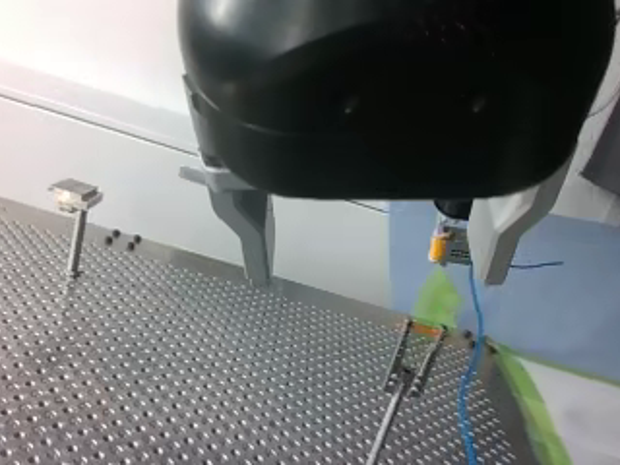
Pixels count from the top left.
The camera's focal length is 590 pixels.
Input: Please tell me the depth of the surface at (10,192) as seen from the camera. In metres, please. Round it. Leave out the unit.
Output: 1.29
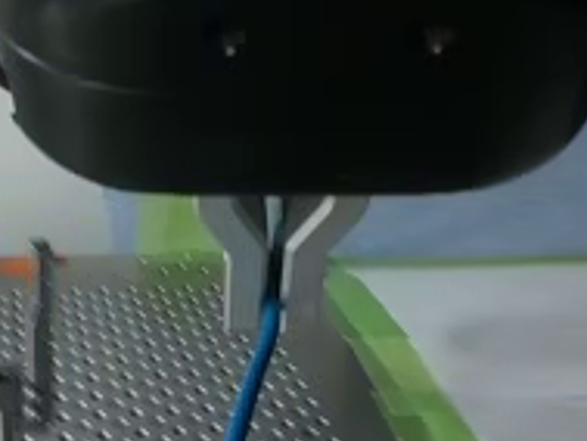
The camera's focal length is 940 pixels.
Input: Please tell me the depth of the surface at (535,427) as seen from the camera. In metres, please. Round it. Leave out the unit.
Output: 0.54
